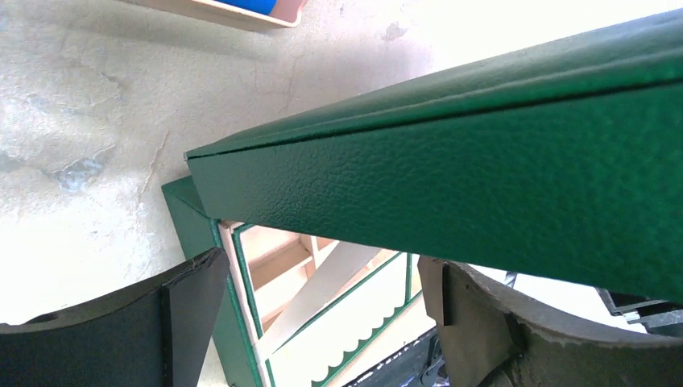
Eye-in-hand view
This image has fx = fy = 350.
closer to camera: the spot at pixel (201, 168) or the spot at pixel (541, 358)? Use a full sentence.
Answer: Weighing the spot at pixel (201, 168) against the spot at pixel (541, 358) for camera distance, the nearer is the spot at pixel (541, 358).
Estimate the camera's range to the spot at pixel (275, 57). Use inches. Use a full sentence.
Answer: As far as I can tell, the spot at pixel (275, 57) is 8.5 inches from the camera.
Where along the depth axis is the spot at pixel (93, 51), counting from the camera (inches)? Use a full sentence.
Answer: The estimated depth of the spot at pixel (93, 51) from the camera is 5.9 inches.
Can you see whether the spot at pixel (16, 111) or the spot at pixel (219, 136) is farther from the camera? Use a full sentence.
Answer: Seen from the camera, of the spot at pixel (16, 111) and the spot at pixel (219, 136) the further one is the spot at pixel (219, 136).
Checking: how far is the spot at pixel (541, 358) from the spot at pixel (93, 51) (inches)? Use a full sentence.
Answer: The distance of the spot at pixel (541, 358) from the spot at pixel (93, 51) is about 7.7 inches.
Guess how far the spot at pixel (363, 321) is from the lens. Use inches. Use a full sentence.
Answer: The spot at pixel (363, 321) has a depth from the camera of 10.8 inches.
